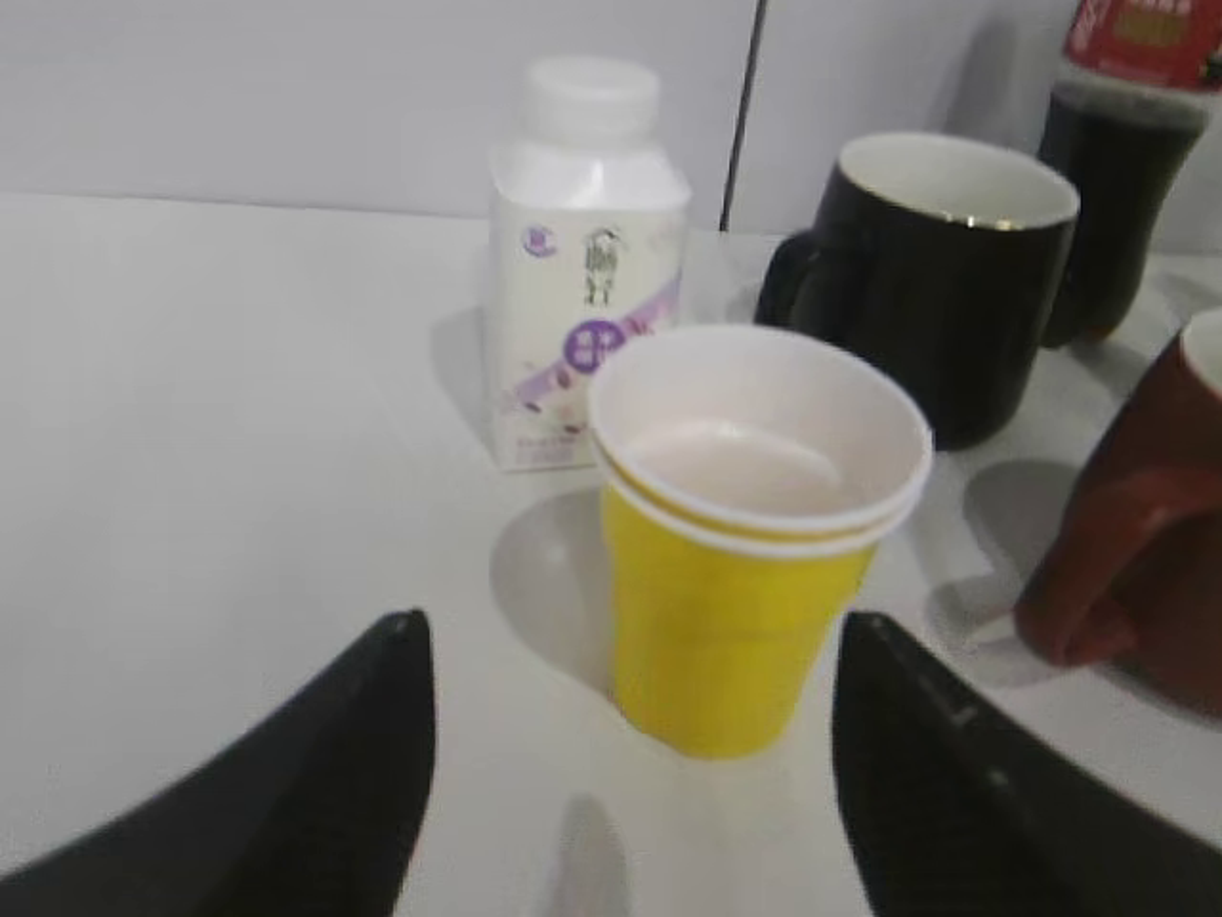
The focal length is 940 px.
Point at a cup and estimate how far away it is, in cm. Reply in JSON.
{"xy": [927, 268], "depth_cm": 29.9}
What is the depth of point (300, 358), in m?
0.349
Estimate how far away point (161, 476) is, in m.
0.288
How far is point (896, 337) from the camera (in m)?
0.312
